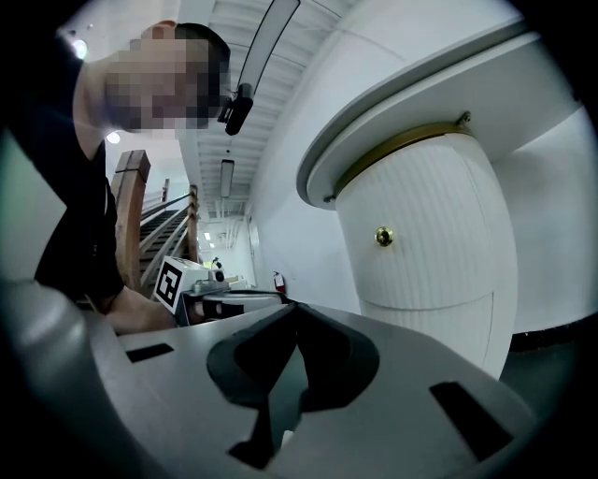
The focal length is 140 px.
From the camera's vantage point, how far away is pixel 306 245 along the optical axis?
4.560 ft

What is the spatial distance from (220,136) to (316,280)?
2.500m

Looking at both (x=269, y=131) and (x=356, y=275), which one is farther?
(x=269, y=131)

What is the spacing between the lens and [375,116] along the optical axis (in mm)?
134

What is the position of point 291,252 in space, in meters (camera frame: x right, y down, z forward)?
(-0.108, 0.176, 1.698)

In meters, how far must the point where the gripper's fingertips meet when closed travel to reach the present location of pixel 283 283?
1.839

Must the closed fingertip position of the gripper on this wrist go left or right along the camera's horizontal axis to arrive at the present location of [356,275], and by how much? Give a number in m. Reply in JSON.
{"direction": "right", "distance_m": 0.128}

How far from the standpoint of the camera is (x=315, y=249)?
126.4 centimetres

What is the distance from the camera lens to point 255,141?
2.103 m

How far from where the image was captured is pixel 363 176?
218mm

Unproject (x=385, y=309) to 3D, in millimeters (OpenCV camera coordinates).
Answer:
(148, 124, 208)

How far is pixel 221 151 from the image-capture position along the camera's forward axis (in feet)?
6.863

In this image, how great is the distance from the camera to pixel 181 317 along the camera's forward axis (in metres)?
0.134

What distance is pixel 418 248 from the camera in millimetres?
157

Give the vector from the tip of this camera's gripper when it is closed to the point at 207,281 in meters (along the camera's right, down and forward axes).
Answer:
(-0.137, 0.015, 0.086)

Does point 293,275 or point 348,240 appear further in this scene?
point 293,275

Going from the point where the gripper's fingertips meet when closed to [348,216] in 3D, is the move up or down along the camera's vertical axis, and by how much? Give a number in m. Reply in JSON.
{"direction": "up", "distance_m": 0.096}

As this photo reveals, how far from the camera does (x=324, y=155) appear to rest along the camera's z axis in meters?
0.213

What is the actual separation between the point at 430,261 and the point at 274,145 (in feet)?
7.632

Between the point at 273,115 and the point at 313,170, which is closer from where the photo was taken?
the point at 313,170

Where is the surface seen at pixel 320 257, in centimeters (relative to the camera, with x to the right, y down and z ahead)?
(18.1, 17.4, 120.0)

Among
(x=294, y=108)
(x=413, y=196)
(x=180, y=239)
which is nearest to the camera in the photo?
(x=413, y=196)

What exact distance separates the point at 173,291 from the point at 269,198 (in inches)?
87.10

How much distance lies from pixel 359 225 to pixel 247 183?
11.820ft

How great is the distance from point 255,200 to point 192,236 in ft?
4.949

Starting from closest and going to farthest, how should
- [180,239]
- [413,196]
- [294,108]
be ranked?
[413,196], [294,108], [180,239]

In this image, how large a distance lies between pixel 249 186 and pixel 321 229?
2994 millimetres
